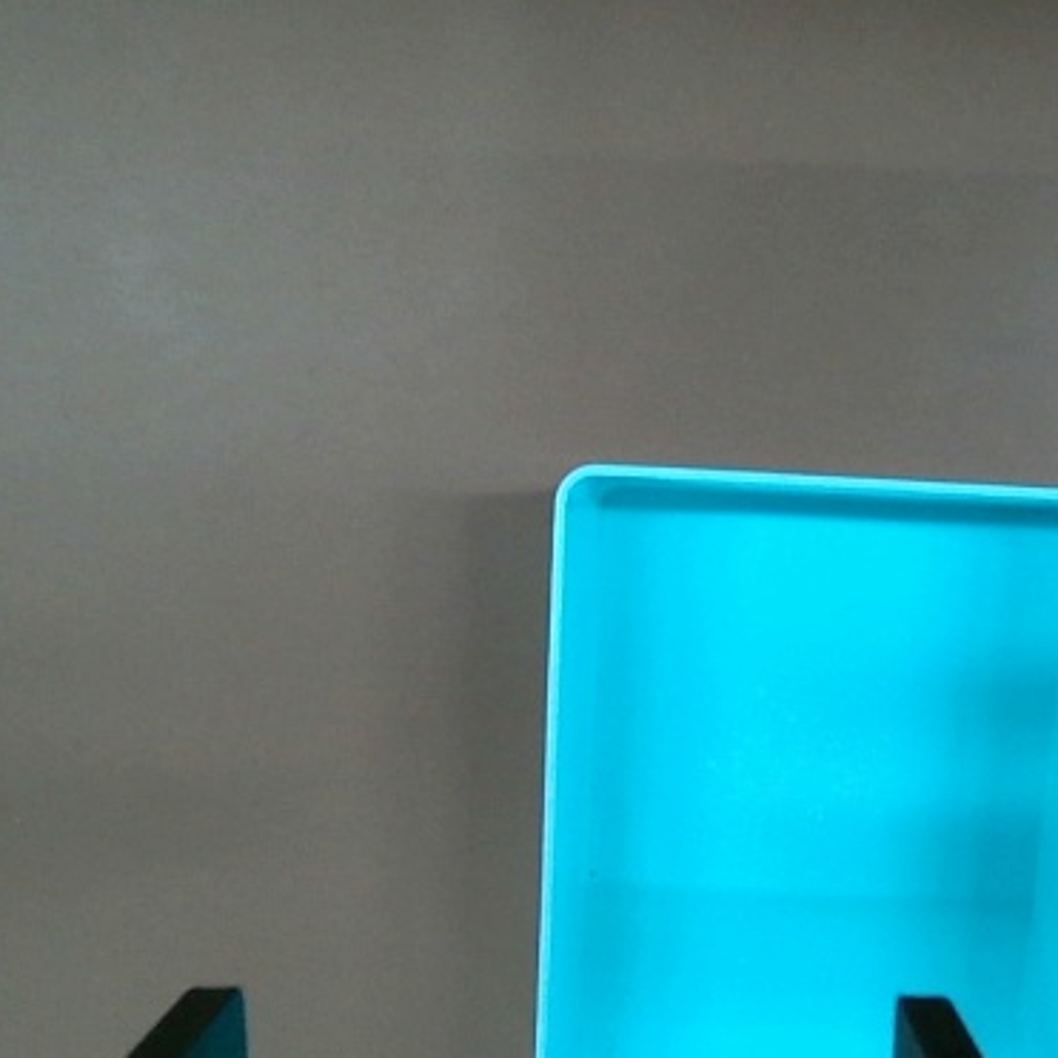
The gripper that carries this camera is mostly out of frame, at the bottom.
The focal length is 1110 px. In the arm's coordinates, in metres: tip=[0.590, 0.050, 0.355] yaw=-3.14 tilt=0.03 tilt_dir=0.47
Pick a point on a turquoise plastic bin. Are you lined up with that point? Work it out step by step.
Turquoise plastic bin: at (865, 714)
Where the gripper would land: (642, 648)
Gap right in the picture ≈ 0.104 m
Gap up in the picture ≈ -0.032 m
Picture right, in the arm's axes = (cos(yaw), sin(yaw)) = (cos(-3.14), sin(-3.14)) = (-1.000, -0.002)
Picture up, in the arm's axes = (-sin(yaw), cos(yaw)) = (0.002, -1.000)
Move = gap right × picture right + gap up × picture up = 0.104 × (-1.000, -0.002) + (-0.032) × (0.002, -1.000) = (-0.104, 0.032) m
New position = tip + move = (0.590, 0.050) + (-0.104, 0.032) = (0.486, 0.082) m
Distance to move = √((-0.104)² + 0.032²) = 0.109 m
Lined up (within 0.02 m)? 0.109 ≥ 0.02, so no
